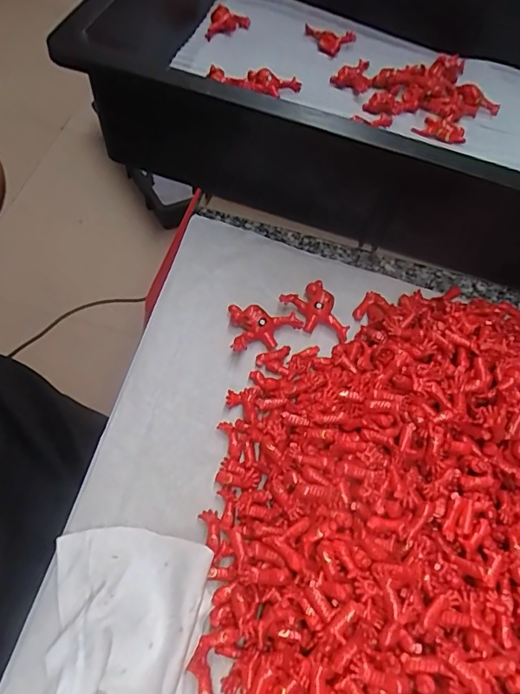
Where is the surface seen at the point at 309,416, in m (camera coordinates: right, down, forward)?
(0.028, 0.039, 0.278)

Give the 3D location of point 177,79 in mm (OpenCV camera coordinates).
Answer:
(-47, -152, 287)

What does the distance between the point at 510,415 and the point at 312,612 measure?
0.146m

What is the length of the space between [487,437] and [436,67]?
35.4 cm

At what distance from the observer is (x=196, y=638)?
9.09 inches

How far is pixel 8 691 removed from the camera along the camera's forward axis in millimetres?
217

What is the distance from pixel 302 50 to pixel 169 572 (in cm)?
46.5

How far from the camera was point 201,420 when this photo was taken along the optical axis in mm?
290

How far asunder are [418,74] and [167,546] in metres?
0.429

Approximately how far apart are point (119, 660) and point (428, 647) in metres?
0.136

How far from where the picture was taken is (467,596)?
228mm

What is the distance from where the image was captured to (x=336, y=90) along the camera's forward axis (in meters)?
0.450

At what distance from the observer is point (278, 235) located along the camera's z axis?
36.6 cm

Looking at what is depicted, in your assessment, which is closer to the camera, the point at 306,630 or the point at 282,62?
the point at 306,630

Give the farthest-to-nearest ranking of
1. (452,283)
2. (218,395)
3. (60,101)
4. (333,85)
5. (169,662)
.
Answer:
(60,101), (333,85), (452,283), (218,395), (169,662)

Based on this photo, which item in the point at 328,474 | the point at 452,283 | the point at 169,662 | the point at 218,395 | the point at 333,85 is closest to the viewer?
the point at 169,662

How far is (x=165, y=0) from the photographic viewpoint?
0.437 m

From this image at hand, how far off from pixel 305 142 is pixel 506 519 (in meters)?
0.241

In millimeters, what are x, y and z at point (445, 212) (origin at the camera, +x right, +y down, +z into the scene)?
(116, -84, 315)

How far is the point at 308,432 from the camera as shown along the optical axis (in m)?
0.275

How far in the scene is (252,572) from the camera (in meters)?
0.238

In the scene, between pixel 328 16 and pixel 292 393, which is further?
pixel 328 16
